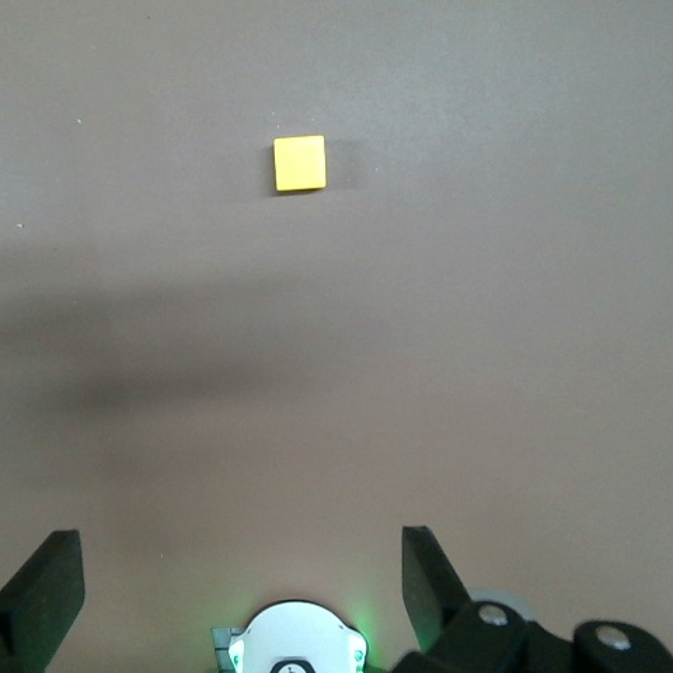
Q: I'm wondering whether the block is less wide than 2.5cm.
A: no
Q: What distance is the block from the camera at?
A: 55.0cm
